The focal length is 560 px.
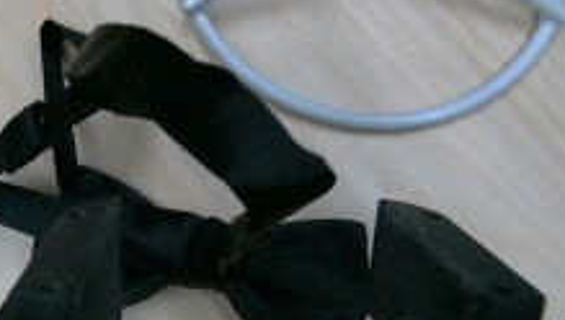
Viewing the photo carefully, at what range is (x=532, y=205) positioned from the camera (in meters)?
0.192

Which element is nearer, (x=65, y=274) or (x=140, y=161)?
(x=65, y=274)

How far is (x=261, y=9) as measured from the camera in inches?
7.85

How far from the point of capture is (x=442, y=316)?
0.269ft

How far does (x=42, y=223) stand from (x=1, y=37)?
0.070m

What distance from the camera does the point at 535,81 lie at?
0.204m

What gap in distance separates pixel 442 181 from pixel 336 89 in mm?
46

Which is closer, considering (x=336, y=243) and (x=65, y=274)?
(x=65, y=274)

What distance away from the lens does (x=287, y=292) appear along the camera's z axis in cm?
16.7

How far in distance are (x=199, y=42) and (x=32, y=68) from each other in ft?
0.190

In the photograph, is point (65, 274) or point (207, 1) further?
point (207, 1)

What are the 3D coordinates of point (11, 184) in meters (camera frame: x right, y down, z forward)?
(-0.085, 0.007, 0.165)

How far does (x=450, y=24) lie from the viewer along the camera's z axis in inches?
8.12

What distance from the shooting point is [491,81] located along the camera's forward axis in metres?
0.198

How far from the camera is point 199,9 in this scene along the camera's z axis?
190mm

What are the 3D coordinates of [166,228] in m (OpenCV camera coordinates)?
(-0.034, 0.020, 0.159)

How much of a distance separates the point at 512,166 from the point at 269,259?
8.6 centimetres
